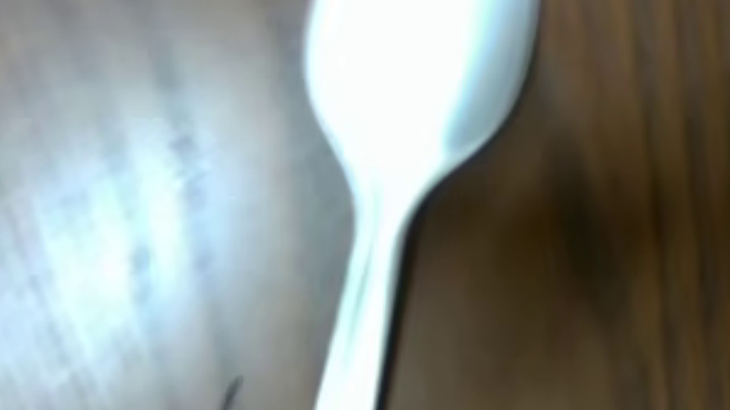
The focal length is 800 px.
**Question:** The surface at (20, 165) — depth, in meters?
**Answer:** 0.158 m, roughly.

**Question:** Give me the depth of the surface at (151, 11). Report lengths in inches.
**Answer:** About 5.8 in from the camera.

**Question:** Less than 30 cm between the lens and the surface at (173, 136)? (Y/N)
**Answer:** Y

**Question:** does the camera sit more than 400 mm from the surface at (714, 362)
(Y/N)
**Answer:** N

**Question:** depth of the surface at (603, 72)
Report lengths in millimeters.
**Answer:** Approximately 139 mm.

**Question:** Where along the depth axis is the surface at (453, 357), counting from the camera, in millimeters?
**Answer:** Its depth is about 154 mm.

